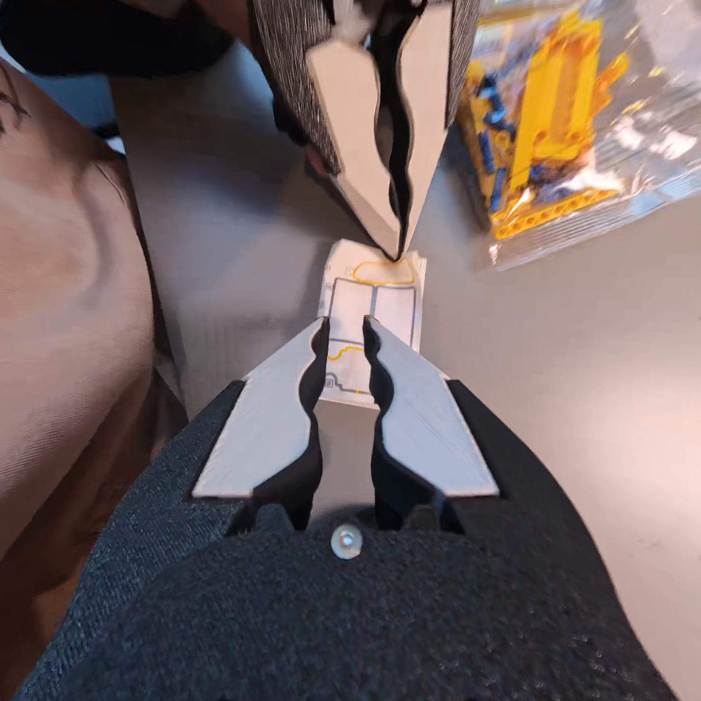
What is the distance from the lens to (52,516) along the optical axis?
6.09 inches

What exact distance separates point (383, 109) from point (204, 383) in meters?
0.18

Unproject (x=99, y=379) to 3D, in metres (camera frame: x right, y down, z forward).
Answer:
(-0.121, 0.014, 0.142)

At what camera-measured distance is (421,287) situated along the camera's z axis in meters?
0.18

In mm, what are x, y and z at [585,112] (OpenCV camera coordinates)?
(122, -124, 153)

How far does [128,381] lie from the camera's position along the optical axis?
6.10 inches

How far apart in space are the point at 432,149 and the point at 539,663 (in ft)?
0.57

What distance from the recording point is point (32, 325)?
0.441ft

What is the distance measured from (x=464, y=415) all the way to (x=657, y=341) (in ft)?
0.57

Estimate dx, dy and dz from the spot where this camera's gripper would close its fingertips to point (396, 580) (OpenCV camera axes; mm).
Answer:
(7, 51, -106)

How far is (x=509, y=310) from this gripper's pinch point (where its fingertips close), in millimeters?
101

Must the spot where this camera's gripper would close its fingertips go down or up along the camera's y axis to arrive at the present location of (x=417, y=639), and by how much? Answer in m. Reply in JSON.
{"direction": "down", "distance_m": 0.055}

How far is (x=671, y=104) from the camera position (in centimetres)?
15.3

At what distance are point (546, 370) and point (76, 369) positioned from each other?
24.5 cm

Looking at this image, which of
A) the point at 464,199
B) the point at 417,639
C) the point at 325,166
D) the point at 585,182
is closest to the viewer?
the point at 417,639

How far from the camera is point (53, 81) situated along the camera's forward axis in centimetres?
26.5

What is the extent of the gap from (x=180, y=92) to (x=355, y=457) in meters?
0.28

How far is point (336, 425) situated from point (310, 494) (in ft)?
0.33

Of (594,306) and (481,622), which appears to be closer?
(481,622)

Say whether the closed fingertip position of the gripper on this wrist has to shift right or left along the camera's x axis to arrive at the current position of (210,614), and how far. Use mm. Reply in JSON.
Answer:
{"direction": "left", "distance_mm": 21}

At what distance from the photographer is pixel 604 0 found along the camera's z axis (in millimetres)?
162

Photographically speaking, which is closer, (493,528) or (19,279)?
(493,528)

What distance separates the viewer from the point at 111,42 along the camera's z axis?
0.20 metres

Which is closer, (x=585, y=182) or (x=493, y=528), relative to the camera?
(x=493, y=528)

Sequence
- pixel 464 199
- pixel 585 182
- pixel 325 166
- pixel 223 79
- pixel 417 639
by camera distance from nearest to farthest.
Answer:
pixel 417 639
pixel 325 166
pixel 585 182
pixel 464 199
pixel 223 79

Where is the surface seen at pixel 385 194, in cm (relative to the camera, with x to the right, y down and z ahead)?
(1.7, -7.8, 14.7)

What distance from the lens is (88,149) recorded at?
22.7cm
